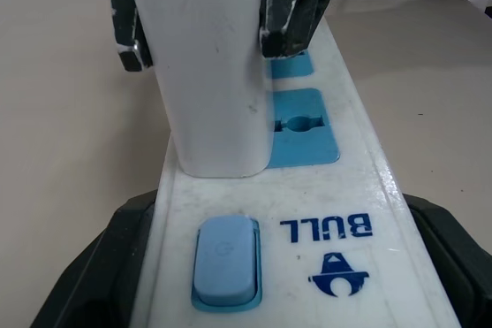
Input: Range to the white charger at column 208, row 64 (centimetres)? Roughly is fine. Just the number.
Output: 6
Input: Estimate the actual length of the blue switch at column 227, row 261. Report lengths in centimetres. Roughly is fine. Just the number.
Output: 2
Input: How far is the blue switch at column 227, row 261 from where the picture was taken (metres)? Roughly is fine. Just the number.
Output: 0.06
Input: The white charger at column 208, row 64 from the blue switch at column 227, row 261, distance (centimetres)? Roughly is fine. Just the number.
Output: 4
